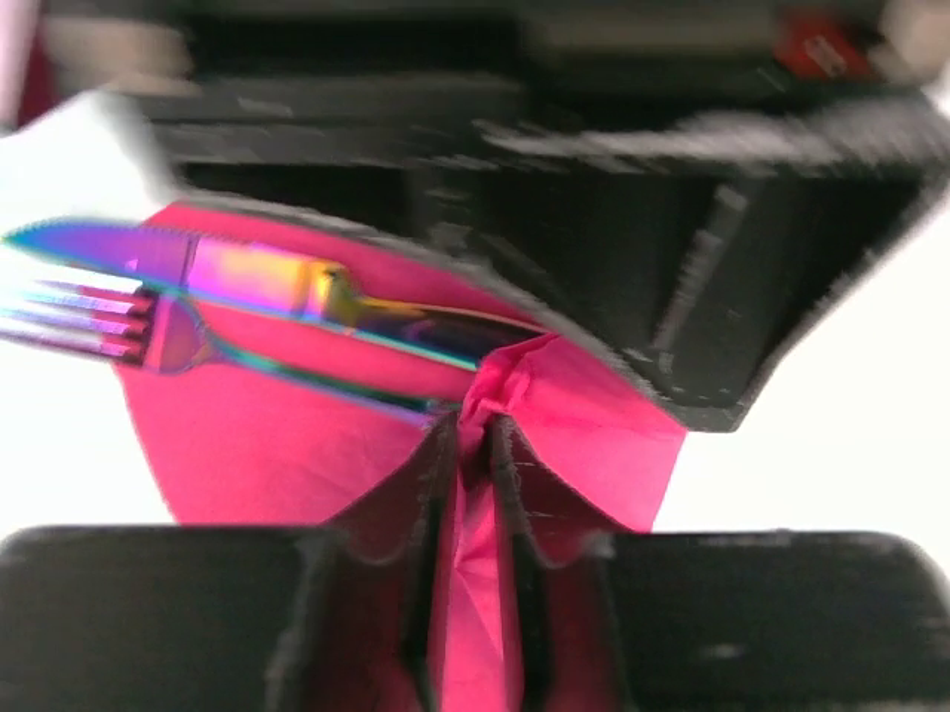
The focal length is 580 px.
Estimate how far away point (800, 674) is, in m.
0.030
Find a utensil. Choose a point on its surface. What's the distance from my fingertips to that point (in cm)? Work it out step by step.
Where the fingertips would meet: at (472, 429), depth ≈ 14.9 cm
Utensil: at (291, 285), depth ≈ 17.6 cm
Ahead = object depth - fingertip depth = 17.6 - 14.9 = 2.7 cm
Right of the fingertips ≈ -5.6 cm
Down from the fingertips ≈ -4.1 cm
Distance = √(ahead² + right² + down²) = √(2.7² + (-5.6)² + (-4.1)²) = 7.4 cm
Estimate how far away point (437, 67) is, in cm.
6.6
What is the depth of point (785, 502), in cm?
16.1
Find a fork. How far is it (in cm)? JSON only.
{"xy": [74, 310], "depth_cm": 18.7}
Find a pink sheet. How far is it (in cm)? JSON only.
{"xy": [245, 448], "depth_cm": 18.2}
